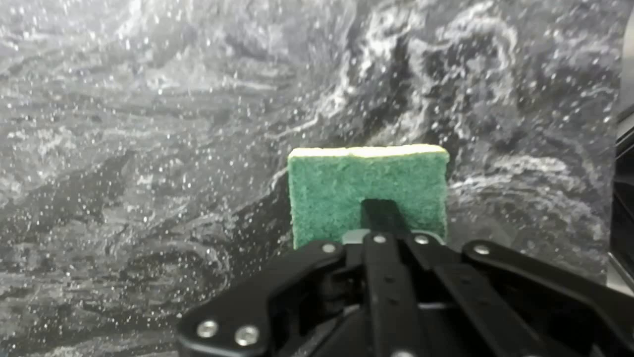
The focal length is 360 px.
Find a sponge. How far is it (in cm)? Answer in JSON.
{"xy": [327, 194], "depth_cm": 16.6}
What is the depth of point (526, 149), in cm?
16.6
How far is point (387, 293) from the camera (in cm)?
9.2
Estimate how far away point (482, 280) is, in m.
0.098
